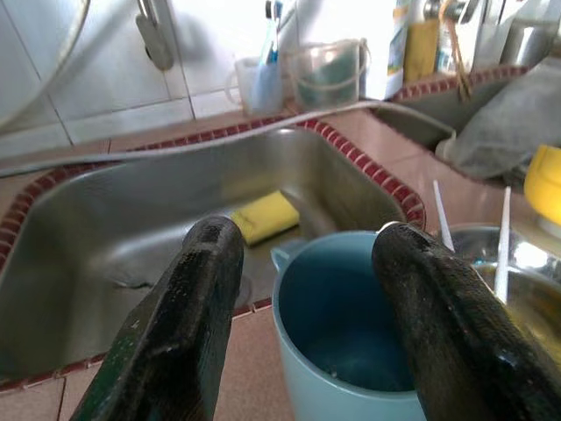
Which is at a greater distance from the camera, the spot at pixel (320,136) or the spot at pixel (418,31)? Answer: the spot at pixel (418,31)
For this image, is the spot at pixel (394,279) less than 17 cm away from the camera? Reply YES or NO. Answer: YES
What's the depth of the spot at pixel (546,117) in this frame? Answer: 56.2 cm
